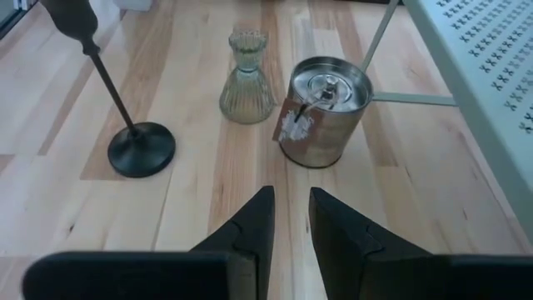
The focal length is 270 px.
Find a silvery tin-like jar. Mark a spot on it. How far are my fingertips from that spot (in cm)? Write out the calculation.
Where the fingertips would meet: at (294, 197), depth ≈ 10.9 cm
Silvery tin-like jar: at (323, 110), depth ≈ 22.5 cm
Forward = object depth − fingertip depth = 22.5 − 10.9 = 11.6 cm
Right of the fingertips ≈ 3.6 cm
Down from the fingertips ≈ -5.3 cm
Straight-line distance = √(forward² + right² + down²) = √(11.6² + 3.6² + (-5.3)²) = 13.3 cm
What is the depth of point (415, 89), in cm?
38.6
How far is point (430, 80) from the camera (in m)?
0.40
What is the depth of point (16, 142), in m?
0.29
